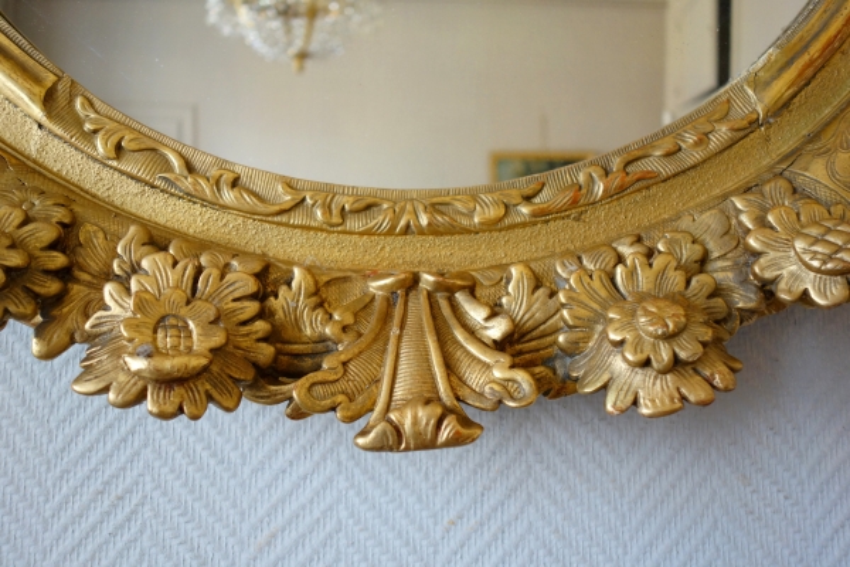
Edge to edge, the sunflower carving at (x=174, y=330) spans 71 millimetres.
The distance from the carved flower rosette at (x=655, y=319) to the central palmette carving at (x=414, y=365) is 90 millimetres.
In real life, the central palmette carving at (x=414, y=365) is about 116 millimetres long.
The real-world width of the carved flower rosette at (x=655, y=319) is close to 74 millimetres.
